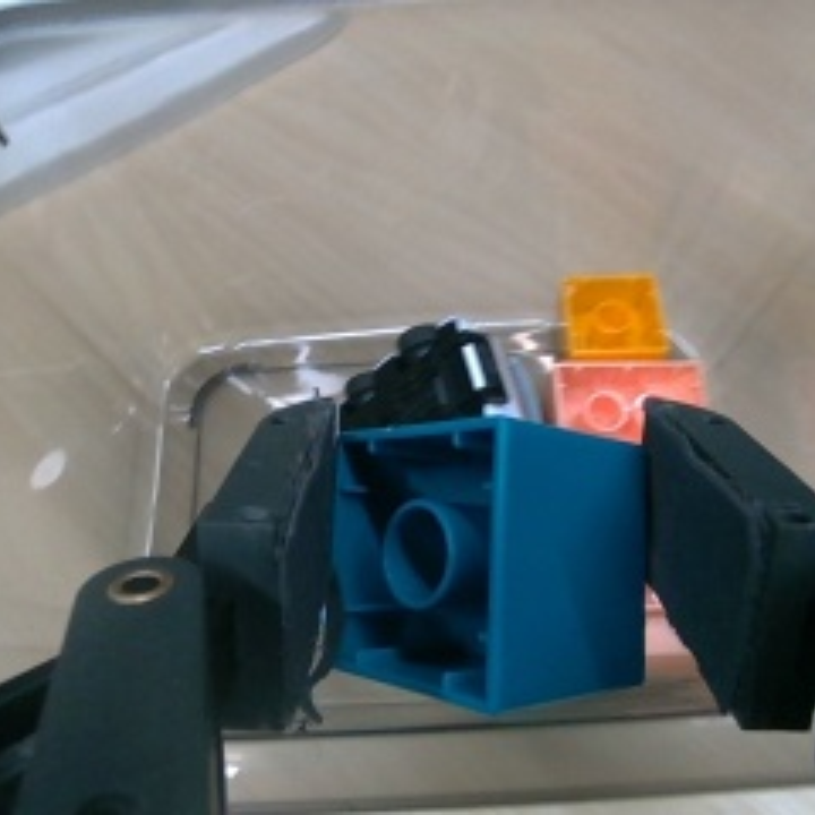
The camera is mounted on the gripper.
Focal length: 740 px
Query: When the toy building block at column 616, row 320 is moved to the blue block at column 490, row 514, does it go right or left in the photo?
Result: left
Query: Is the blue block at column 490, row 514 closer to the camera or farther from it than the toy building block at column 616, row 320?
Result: closer
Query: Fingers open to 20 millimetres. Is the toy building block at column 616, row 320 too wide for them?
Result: yes
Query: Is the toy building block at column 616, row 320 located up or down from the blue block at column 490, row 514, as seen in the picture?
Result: up
